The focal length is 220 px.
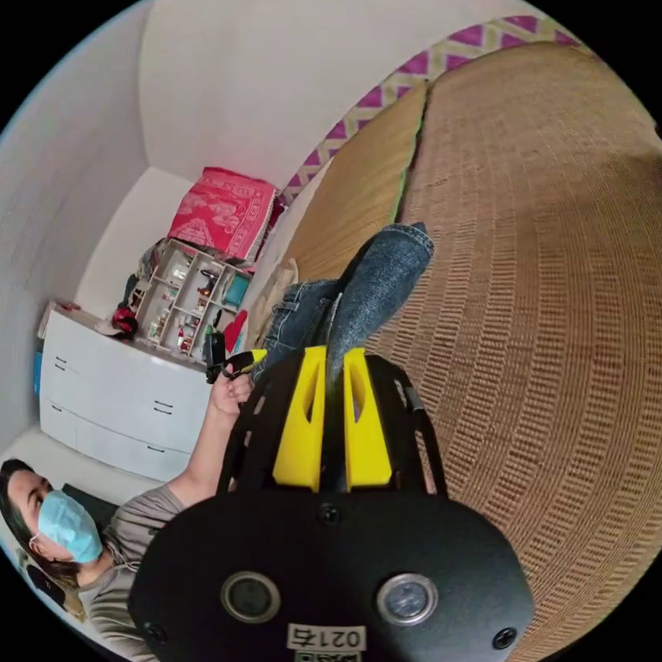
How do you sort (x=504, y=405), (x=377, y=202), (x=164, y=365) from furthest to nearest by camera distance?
1. (x=164, y=365)
2. (x=377, y=202)
3. (x=504, y=405)

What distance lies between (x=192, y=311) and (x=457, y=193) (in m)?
2.467

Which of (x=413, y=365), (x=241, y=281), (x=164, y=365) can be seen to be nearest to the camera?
(x=413, y=365)

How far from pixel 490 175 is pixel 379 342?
0.361m

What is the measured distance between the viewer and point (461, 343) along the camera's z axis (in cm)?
23.3

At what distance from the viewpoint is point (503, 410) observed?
0.539ft

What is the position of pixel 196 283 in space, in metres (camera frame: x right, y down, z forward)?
(-1.457, -0.530, 2.122)

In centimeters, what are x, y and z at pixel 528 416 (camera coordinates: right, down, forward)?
(18.0, 7.5, 14.1)

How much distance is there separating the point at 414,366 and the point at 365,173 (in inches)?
30.55

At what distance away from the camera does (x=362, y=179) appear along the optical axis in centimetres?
70.3

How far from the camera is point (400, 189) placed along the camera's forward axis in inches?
18.62

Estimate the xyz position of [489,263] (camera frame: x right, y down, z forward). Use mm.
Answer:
(204, -91, 236)

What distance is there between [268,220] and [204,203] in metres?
0.689

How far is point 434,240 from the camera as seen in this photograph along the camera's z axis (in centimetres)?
33.0

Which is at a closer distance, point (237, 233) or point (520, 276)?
point (520, 276)

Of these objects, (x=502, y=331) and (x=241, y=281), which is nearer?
(x=502, y=331)

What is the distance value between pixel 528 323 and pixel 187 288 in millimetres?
2640

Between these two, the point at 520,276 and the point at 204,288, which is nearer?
the point at 520,276

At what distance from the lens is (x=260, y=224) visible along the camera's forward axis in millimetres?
1969

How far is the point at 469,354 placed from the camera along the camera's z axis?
0.219 m

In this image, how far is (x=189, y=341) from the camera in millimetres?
2119

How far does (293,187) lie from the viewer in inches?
73.10

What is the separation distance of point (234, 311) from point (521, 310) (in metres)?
2.429
